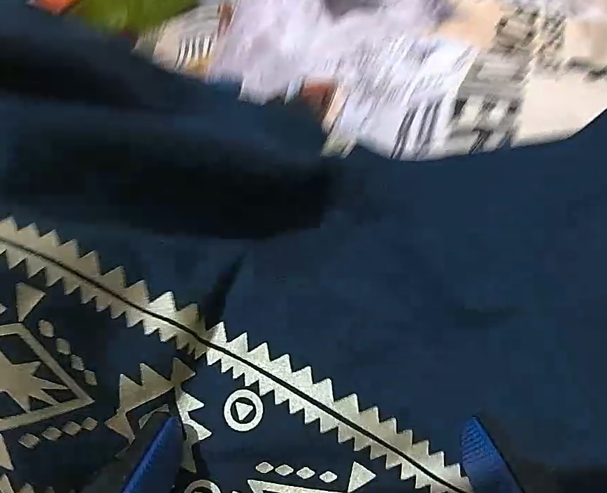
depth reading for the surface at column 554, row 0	367mm
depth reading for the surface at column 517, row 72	255mm
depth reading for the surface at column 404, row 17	400mm
